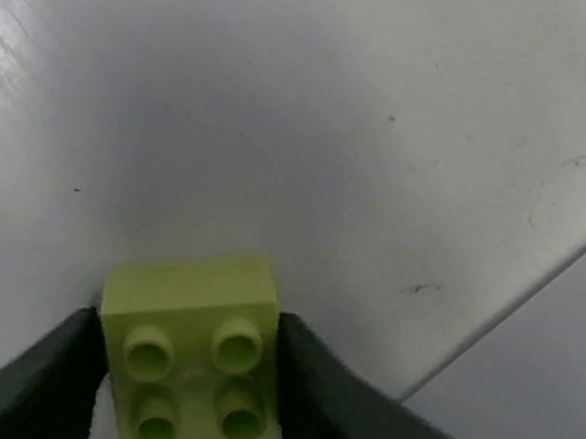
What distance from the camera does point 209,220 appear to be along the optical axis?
0.462ft

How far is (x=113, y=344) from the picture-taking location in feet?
0.428

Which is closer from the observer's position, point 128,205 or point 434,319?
point 128,205

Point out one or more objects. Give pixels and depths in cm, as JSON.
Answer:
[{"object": "lime green lego", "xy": [190, 351], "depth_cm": 13.3}]

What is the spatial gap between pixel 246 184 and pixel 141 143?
0.070 ft

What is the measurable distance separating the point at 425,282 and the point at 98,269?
6.6 cm

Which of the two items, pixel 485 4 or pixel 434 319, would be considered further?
pixel 434 319

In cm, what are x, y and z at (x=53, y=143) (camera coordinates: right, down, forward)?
(-4.3, -1.4, 13.0)

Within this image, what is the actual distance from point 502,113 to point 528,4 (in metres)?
0.020

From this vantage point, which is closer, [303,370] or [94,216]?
[303,370]

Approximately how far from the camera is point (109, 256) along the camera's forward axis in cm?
14.0

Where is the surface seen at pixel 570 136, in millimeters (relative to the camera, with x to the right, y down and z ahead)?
(52, -16, 147)

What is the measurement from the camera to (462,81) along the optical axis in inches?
5.45

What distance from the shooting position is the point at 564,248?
0.513 ft

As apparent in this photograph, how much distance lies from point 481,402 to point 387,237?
0.122ft

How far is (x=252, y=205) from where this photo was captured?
141mm

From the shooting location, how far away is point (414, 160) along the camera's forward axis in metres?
0.143

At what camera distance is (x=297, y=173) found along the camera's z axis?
0.459 feet
